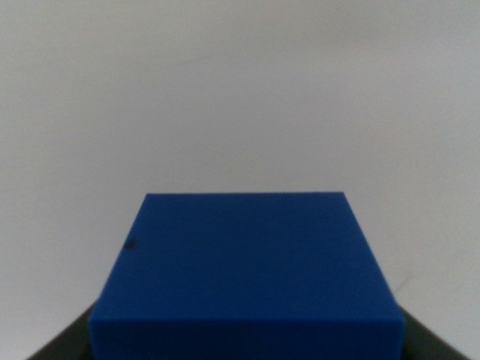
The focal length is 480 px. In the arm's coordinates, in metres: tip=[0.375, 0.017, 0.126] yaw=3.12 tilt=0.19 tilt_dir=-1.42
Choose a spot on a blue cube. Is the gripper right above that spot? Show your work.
Blue cube: at (248, 278)
Going straight down, the gripper lands at: (239, 324)
Error right in the image: about 0.002 m
Error up in the image: about 0.015 m
Image right, in the arm's axes = (cos(yaw), sin(yaw)) = (cos(3.12), sin(3.12)) = (-1.000, 0.022)
Image up, in the arm's axes = (-sin(yaw), cos(yaw)) = (-0.022, -1.000)
Move = error right * image right + error up * image up = 0.002 * (-1.000, 0.022) + 0.015 * (-0.022, -1.000) = (-0.002, -0.015) m
New position = tip + move = (0.375, 0.017) + (-0.002, -0.015) = (0.373, 0.002) m
Length of the move = sqrt((-0.002)^2 + (-0.015)^2) = 0.015 m
Lined up (within 0.02 m)? 0.015 < 0.02, so yes
